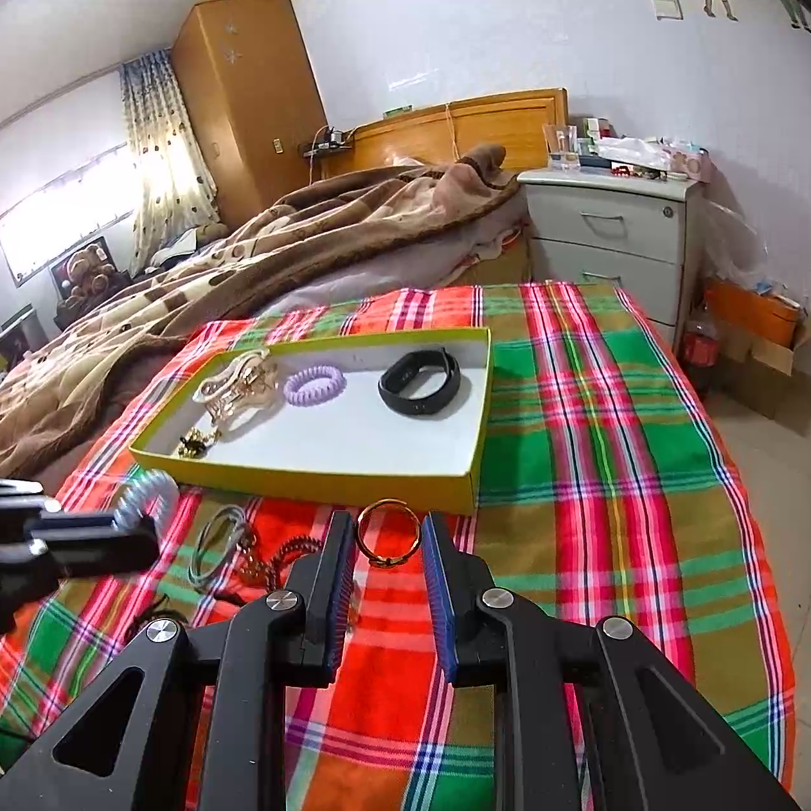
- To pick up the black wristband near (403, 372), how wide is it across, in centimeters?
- I'd say 6.0 centimeters.
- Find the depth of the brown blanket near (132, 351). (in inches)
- Somewhere near 22.0 inches.
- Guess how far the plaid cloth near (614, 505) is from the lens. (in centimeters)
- Somewhere near 18.4 centimeters.
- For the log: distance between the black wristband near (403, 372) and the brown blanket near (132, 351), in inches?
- 20.2 inches or so.
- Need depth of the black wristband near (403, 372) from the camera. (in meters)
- Close to 0.304 meters.
